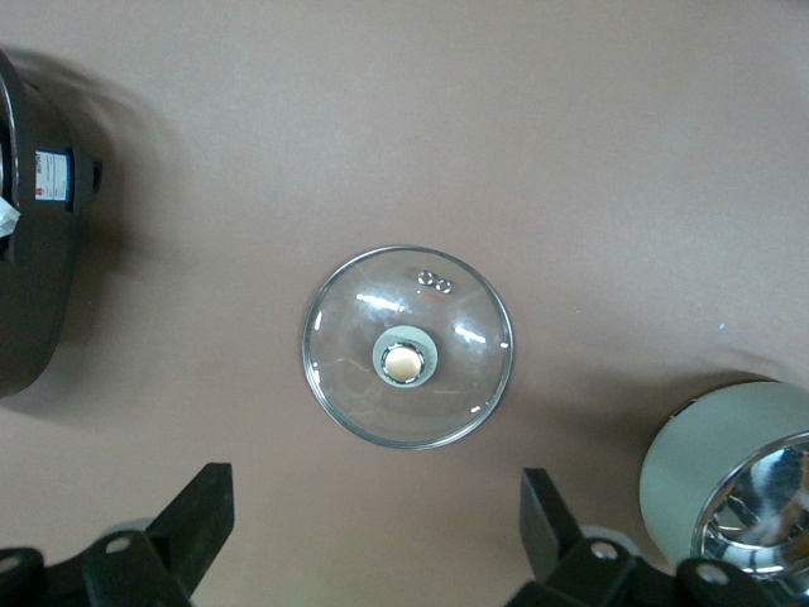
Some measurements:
**Question:** Report the distance the lid seen at 408,342 lies ahead of the fingertips along the gripper's heading.
**Answer:** about 36.3 cm

**Question:** Left or right of the claw is the lid seen at 408,342?
**Answer:** right

